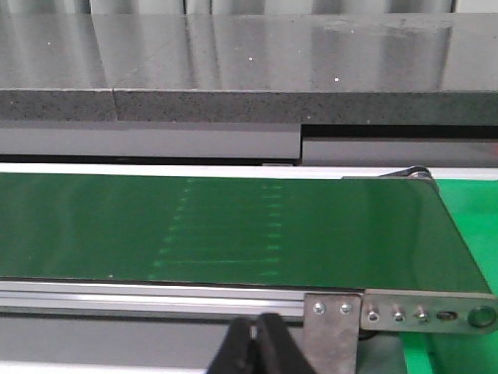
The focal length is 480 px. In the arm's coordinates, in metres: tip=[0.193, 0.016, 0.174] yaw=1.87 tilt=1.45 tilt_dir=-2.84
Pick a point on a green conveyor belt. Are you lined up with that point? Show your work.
Green conveyor belt: pixel (267, 232)
Where the gripper would land if lowered vertically: below the picture
Error right in the picture ≈ 0.003 m
Error up in the picture ≈ 0.215 m
Picture right, in the arm's axes = (cos(yaw), sin(yaw)) = (cos(1.87), sin(1.87)) = (-0.295, 0.956)
Picture up, in the arm's axes = (-sin(yaw), cos(yaw)) = (-0.956, -0.295)
Move = error right × picture right + error up × picture up = 0.003 × (-0.295, 0.956) + 0.215 × (-0.956, -0.295) = (-0.206, -0.061) m
New position = tip + move = (0.193, 0.016) + (-0.206, -0.061) = (-0.013, -0.045) m
Length of the move = √((-0.206)² + (-0.061)²) = 0.215 m
Lined up (within 0.02 m)? 0.215 ≥ 0.02, so no
